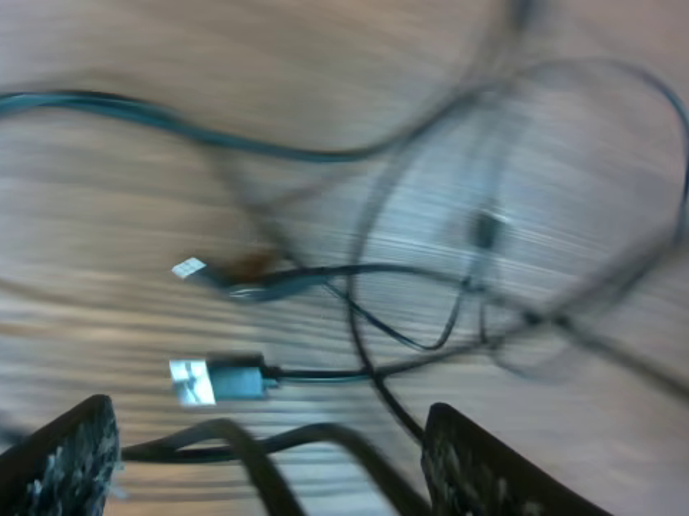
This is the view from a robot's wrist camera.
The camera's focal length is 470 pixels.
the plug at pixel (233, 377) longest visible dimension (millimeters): 50
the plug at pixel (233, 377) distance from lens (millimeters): 230
